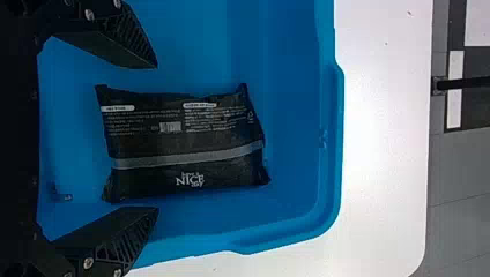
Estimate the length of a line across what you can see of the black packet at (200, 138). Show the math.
Real span ≈ 12.4 cm
Opposite edges: (107, 144), (264, 135)
Span in the image = √((264 - 107)² + (144 - 135)²) = 157 px
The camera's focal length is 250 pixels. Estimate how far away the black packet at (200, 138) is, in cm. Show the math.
Distance = focal length × real span / span in the image = 250 × 12.4 / 157 = 19.7 cm
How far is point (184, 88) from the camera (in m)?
0.208
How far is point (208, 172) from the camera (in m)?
0.197
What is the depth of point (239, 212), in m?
0.180
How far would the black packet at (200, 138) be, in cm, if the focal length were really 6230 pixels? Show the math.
Distance = focal length × real span / span in the image = 6230 × 12.4 / 157 = 492.1 cm
